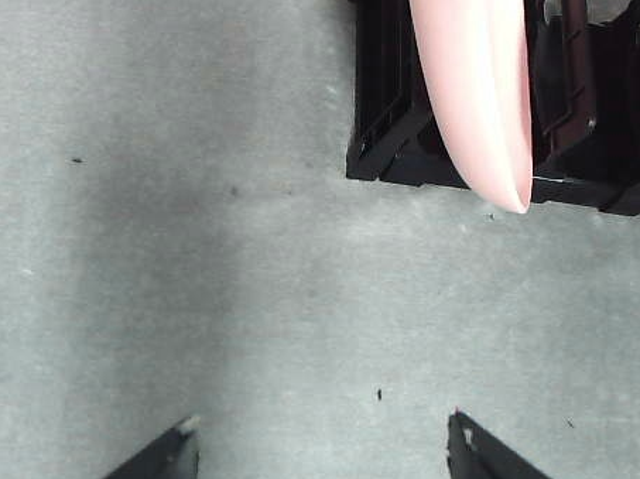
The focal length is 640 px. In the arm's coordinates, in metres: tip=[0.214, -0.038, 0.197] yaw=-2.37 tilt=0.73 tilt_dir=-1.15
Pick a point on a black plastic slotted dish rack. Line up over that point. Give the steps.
Black plastic slotted dish rack: at (613, 86)
Where the gripper would land: (208, 470)
Offset right in the picture ≈ 0.220 m
Offset up in the picture ≈ 0.215 m
Picture right, in the arm's axes = (cos(yaw), sin(yaw)) = (cos(-2.37), sin(-2.37)) = (-0.717, -0.697)
Picture up, in the arm's axes = (-sin(yaw), cos(yaw)) = (0.697, -0.717)
Move = offset right · picture right + offset up · picture up = 0.220 · (-0.717, -0.697) + 0.215 · (0.697, -0.717) = (-0.008, -0.307) m
Target = tip + move = (0.214, -0.038) + (-0.008, -0.307) = (0.206, -0.345) m
Distance to move = √((-0.008)² + (-0.307)²) = 0.307 m
Lined up already (within 0.02 m)? 0.307 ≥ 0.02, so no
